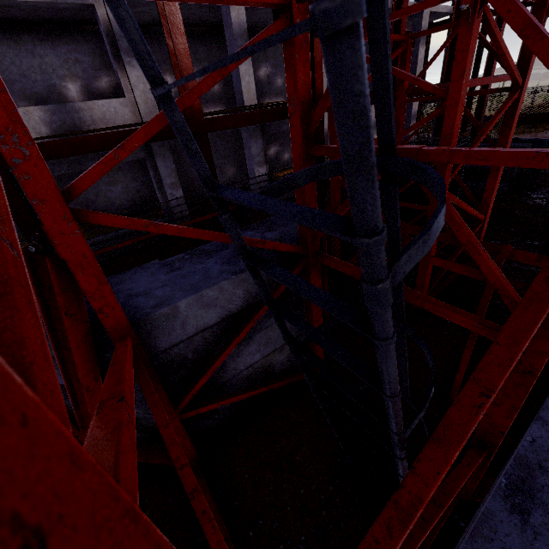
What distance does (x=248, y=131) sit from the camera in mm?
11430

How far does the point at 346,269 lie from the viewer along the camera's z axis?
123 inches

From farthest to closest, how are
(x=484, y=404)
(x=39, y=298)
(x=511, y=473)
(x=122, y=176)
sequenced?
(x=122, y=176)
(x=39, y=298)
(x=511, y=473)
(x=484, y=404)

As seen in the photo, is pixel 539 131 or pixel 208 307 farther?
pixel 539 131

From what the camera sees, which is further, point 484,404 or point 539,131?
point 539,131

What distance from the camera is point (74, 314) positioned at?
245 cm

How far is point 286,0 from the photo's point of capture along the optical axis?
2.30m

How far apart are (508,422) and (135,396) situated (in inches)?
149

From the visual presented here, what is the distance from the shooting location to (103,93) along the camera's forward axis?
11.4m

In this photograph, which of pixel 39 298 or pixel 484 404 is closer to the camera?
pixel 484 404

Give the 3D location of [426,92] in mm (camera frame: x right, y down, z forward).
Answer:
(6223, -7450, 11219)

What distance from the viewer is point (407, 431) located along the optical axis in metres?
1.18

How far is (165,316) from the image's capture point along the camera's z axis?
2.93 metres

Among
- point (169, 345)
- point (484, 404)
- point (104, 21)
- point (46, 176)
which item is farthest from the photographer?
point (104, 21)

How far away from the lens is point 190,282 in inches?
129

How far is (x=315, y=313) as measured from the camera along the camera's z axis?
405 cm

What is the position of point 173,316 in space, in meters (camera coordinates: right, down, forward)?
(-1.10, 0.45, 2.98)

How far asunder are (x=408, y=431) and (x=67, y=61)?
1539 centimetres

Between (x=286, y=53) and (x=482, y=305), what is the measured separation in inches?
130

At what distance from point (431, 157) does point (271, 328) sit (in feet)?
9.36

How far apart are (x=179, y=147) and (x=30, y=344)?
1562 centimetres

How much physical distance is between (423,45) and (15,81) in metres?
19.7

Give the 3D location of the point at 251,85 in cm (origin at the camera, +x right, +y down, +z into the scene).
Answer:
(-89, -745, 1080)
